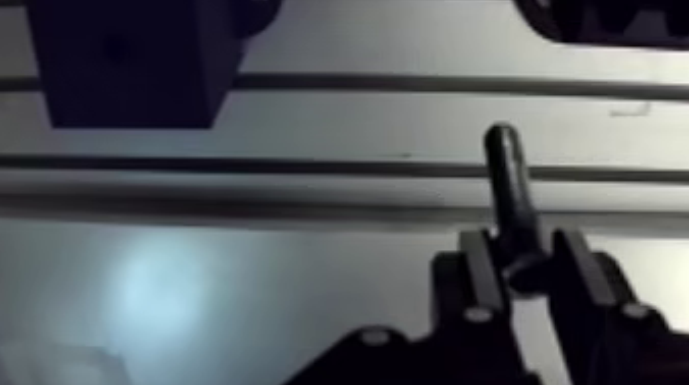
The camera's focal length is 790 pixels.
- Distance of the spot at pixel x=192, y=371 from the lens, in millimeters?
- 493 millimeters
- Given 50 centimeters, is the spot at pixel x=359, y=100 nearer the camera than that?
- Yes
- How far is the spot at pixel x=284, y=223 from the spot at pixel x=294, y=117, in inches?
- 2.4 inches
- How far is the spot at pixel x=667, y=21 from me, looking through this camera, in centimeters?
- 30.4 centimeters
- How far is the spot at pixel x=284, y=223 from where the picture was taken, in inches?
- 16.5 inches
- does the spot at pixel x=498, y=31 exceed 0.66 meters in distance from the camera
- No
